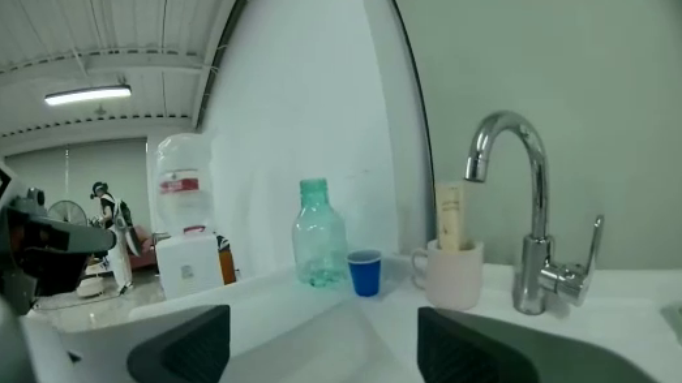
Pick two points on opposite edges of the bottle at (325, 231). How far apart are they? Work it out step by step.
True size ≈ 12.0 cm
Opposite edges: (292, 235), (344, 230)
Size in pixels = √((344 − 292)² + (235 − 230)²) = 52 px
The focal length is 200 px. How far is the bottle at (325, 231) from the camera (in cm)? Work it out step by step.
Distance = focal length × true size ÷ size in pixels = 200 × 12.0 ÷ 52 = 46.2 cm
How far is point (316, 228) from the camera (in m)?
0.43
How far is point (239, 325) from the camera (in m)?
0.28
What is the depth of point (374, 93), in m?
0.42
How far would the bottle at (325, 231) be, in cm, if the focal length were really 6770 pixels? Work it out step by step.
Distance = focal length × true size ÷ size in pixels = 6770 × 12.0 ÷ 52 = 1562.3 cm
